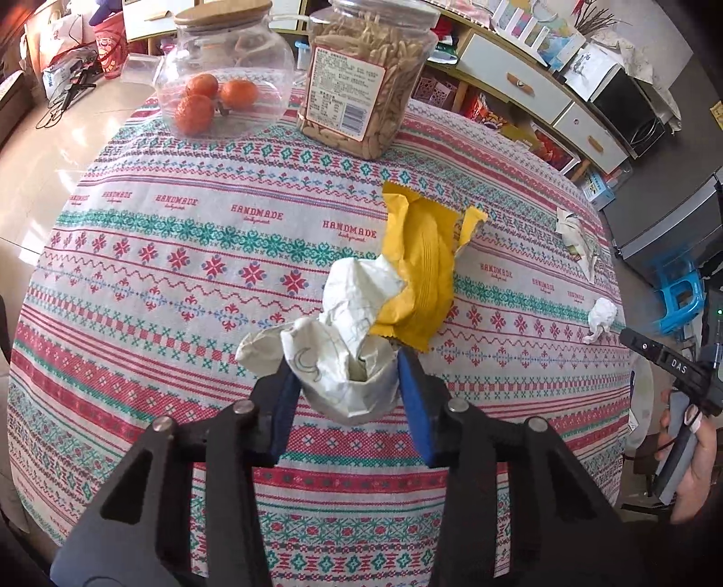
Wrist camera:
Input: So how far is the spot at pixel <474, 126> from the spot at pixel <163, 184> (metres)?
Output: 0.382
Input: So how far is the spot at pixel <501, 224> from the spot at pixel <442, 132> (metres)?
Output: 0.129
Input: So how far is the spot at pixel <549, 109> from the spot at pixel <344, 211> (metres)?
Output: 1.102
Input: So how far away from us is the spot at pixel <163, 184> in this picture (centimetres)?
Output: 18.3
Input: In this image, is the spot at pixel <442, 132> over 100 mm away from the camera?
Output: yes
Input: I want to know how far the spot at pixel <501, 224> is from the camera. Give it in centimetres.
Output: 25.3
